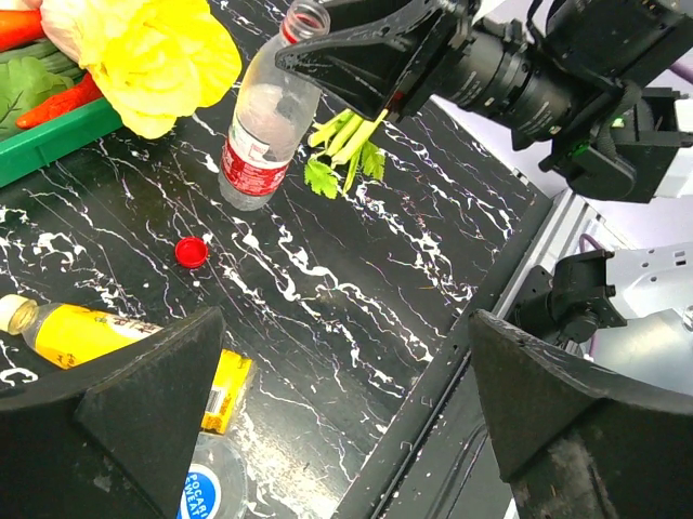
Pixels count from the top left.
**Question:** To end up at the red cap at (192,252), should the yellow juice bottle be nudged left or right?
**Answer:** right

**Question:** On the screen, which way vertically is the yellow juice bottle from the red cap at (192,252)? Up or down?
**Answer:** down

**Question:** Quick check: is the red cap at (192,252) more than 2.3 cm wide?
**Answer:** yep

